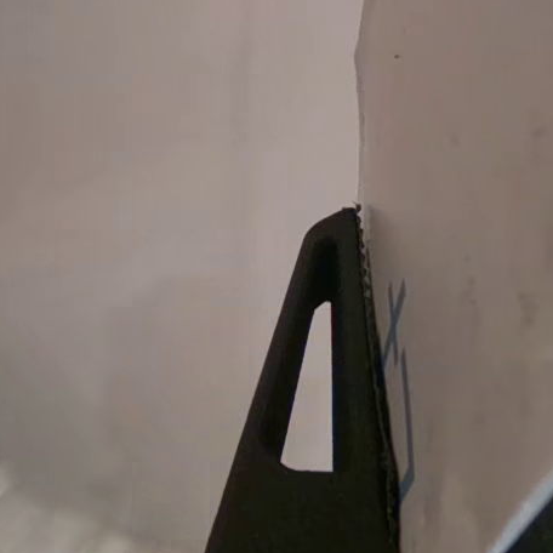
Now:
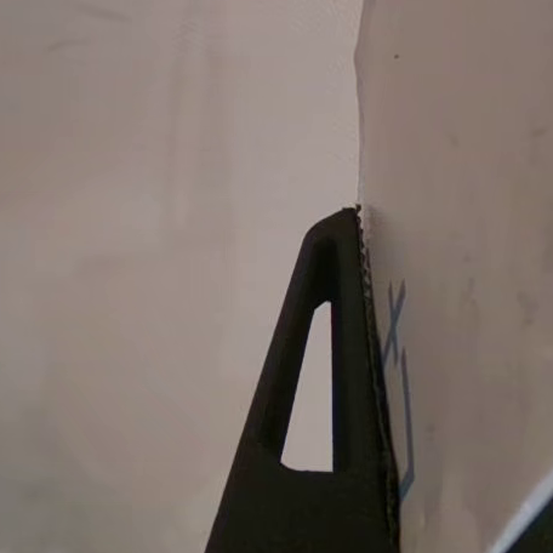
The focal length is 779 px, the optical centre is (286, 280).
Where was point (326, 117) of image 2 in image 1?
out of view
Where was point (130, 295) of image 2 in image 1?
[97, 171]
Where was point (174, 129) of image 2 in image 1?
out of view
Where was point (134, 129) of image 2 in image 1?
out of view
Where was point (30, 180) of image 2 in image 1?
out of view
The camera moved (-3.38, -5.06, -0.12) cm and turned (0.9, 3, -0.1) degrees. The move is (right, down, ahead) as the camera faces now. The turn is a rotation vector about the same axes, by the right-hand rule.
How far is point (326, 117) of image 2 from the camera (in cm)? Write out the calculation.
Same point in image 1: out of view, so can't triangulate
Depth by eye: about 23.2 cm
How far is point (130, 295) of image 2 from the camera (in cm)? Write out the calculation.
Same point in image 1: (97, 171)
Lens distortion: small
Without the rotation = (97, 171) rotated by (-0.9, -3, 0.1) degrees = (54, 182)
Disparity in y = 182 - 295 = -113 px
Pixels from centre = 182 - 280 = -98 px
Depth = (focal length * move down - pixels from centre * move ahead) / disparity = (779 * (-5.06) - (-98) * (-0.12)) / (-113) = (-3941.74 - 11.76) / (-113) = -3953.5 / (-113) = 35.0 cm
